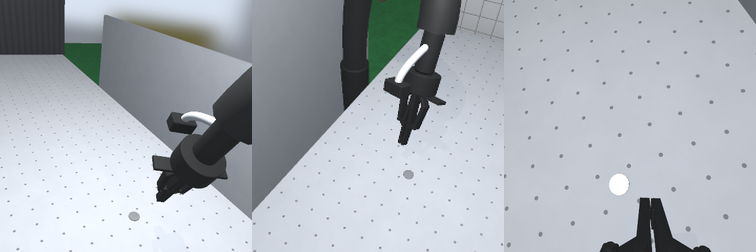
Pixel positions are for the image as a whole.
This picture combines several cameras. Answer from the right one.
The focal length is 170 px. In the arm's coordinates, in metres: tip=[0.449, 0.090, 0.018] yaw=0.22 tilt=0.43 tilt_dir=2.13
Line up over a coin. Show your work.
Coin: pixel (619, 184)
Where the gripper would land: (654, 198)
Offset right in the picture: about -0.040 m
Offset up in the picture: about 0.013 m
Picture right, in the arm's axes = (cos(yaw), sin(yaw)) = (cos(0.22), sin(0.22)) = (0.976, 0.218)
Picture up, in the arm's axes = (-sin(yaw), cos(yaw)) = (-0.218, 0.976)
Move = offset right * picture right + offset up * picture up = -0.040 * (0.976, 0.218) + 0.013 * (-0.218, 0.976) = (-0.042, 0.004) m
Goal = tip + move = (0.449, 0.090) + (-0.042, 0.004) = (0.407, 0.094) m
Distance to move = sqrt((-0.042)^2 + 0.004^2) = 0.042 m
Lined up to begin with (within 0.02 m)? 0.042 >= 0.02, so no
